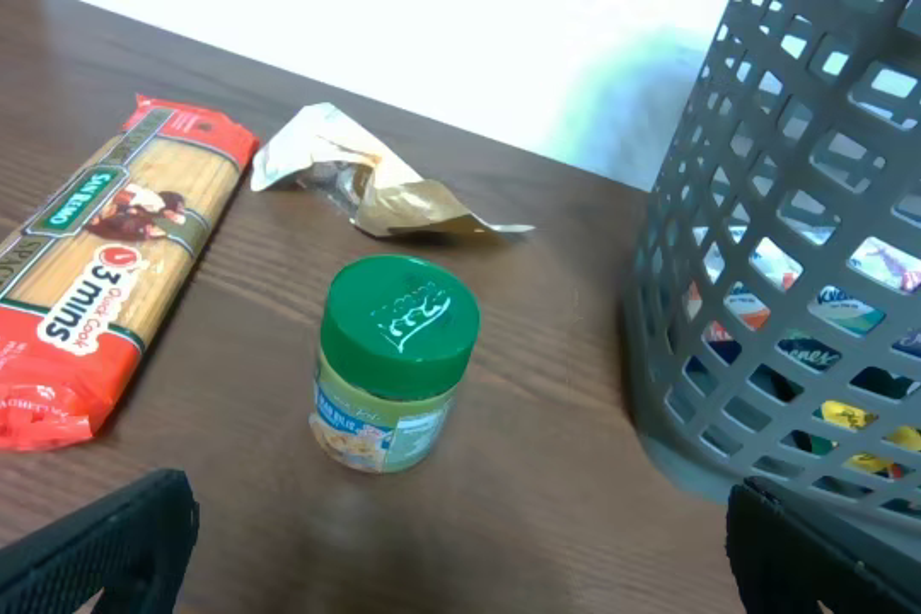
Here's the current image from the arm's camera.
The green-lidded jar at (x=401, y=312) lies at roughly 0.227 metres from the camera.
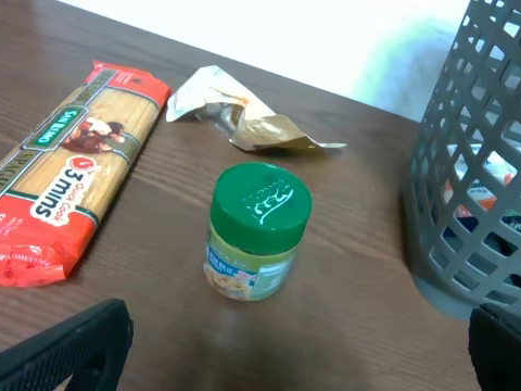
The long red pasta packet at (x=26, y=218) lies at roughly 0.233 metres from the camera.
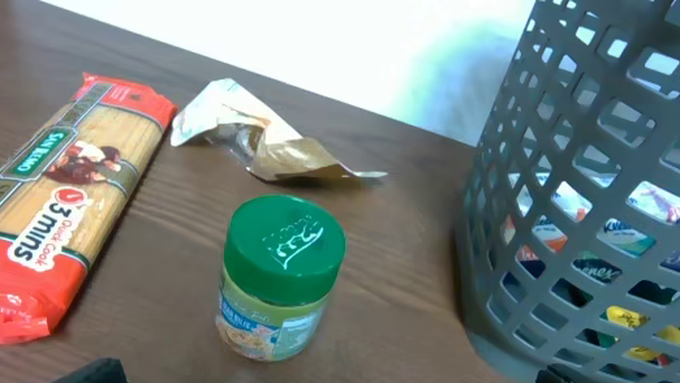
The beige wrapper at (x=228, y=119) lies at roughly 0.407 metres from the camera.
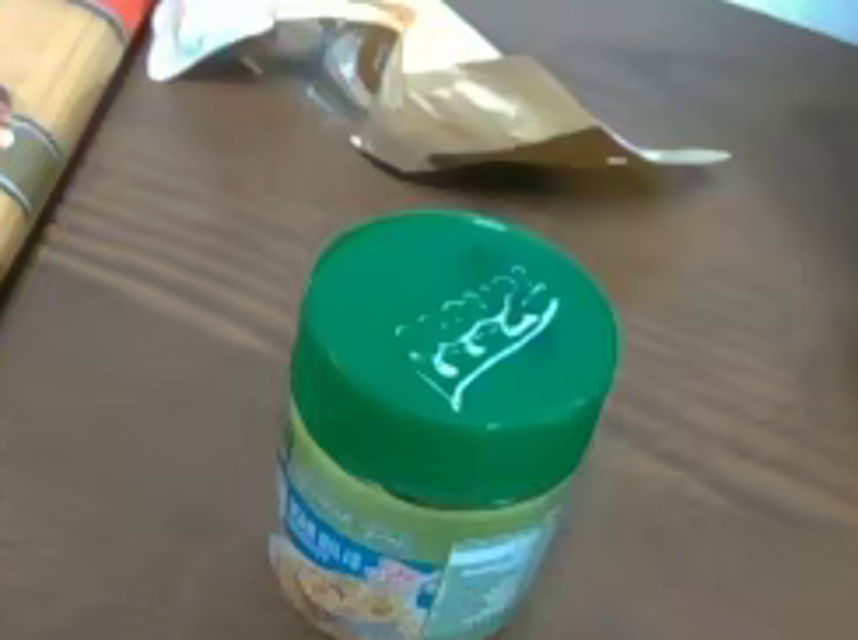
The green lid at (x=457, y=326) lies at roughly 0.228 metres from the camera.
